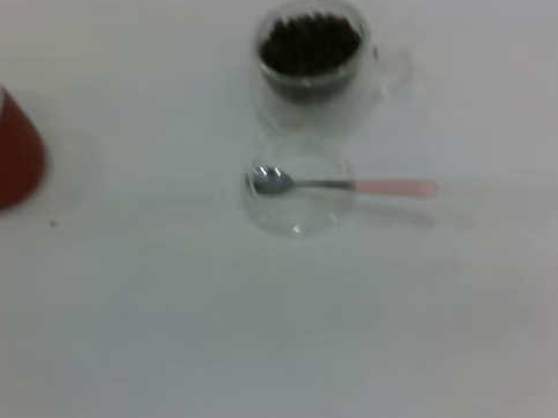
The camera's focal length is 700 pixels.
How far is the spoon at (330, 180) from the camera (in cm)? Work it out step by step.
Real size ≈ 14.6 cm
Edges: (249, 179), (435, 182)
Apparent size = √((435 - 249)² + (182 - 179)²) = 186 px
Distance = focal length × real size / apparent size = 700 × 14.6 / 186 = 54.9 cm
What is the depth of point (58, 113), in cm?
65.9
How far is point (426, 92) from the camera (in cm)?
59.4
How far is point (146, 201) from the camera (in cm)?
59.3
